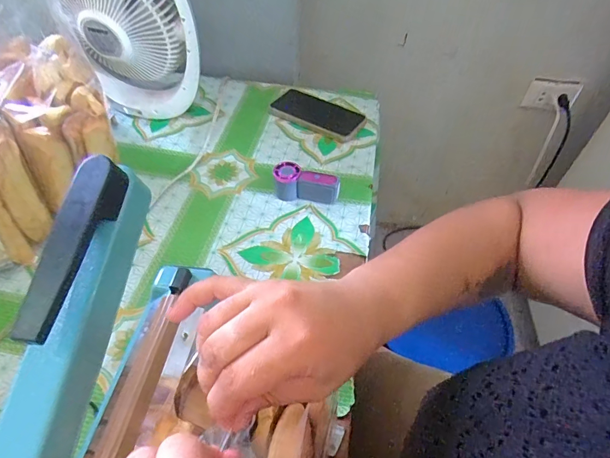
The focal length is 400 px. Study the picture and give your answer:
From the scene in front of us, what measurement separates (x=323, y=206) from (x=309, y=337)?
37.7 centimetres

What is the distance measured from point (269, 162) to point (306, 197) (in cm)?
10.4

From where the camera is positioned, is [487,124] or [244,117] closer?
[244,117]

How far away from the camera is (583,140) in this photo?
106.8 cm

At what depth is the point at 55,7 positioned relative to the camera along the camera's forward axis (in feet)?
1.866

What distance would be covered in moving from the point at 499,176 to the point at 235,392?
117.4 centimetres

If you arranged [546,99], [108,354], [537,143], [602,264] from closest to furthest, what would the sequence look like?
[602,264], [108,354], [546,99], [537,143]

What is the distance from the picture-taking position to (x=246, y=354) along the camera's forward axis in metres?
0.193

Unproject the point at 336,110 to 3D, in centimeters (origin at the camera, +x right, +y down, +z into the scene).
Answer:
(5.7, -21.3, 71.2)

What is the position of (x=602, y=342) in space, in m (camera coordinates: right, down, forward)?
(0.148, 0.057, 0.197)

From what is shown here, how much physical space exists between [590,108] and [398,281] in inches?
41.53

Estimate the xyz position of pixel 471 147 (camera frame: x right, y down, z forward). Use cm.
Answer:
(46.7, -23.0, 111.8)

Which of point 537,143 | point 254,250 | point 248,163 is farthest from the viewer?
point 537,143

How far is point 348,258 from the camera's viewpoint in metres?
0.500

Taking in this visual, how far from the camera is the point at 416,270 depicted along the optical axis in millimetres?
267

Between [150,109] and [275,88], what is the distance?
224mm

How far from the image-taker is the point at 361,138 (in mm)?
663

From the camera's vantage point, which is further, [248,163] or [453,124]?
[453,124]

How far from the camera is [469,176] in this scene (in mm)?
1184

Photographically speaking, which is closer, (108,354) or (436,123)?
(108,354)

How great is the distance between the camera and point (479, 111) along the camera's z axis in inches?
39.78

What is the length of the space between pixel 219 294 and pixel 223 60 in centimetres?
90.3

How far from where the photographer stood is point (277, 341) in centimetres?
19.2
